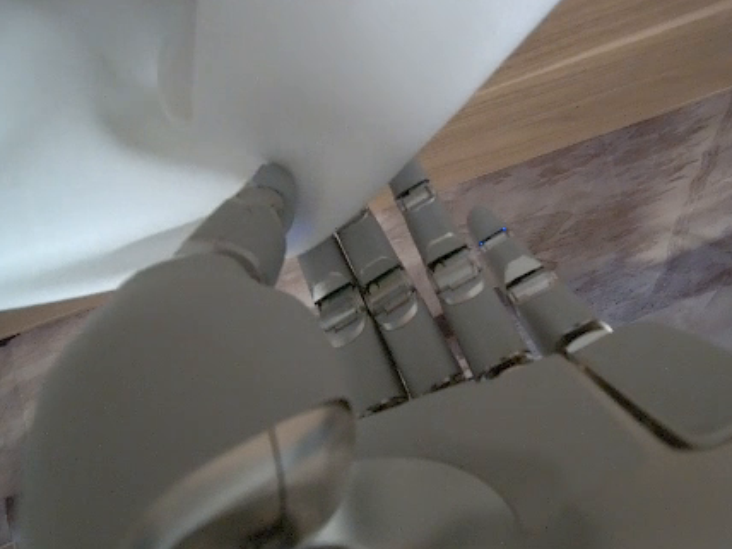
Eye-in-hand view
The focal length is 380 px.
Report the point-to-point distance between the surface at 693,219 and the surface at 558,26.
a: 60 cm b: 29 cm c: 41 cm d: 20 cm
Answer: b
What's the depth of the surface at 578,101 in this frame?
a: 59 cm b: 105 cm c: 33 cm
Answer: c
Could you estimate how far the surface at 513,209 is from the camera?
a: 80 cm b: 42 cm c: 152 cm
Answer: b
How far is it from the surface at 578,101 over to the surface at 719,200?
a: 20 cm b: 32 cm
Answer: a
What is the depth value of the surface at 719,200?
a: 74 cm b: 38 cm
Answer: b
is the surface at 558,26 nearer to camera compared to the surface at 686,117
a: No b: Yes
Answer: b
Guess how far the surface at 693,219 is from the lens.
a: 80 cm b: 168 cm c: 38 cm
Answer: c
